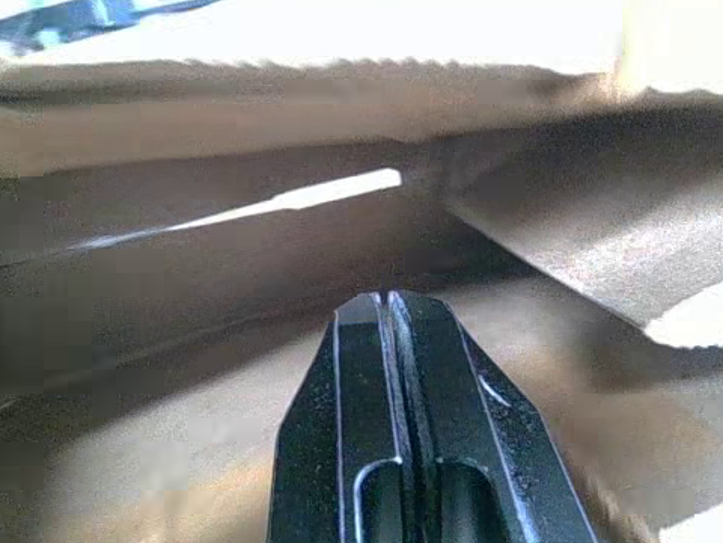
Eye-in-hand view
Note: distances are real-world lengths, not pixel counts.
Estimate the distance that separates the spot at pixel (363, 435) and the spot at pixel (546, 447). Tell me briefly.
About 0.8 inches.

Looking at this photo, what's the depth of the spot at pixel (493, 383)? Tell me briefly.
3.1 inches from the camera.

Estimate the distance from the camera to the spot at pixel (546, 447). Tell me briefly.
Roughly 2.7 inches.

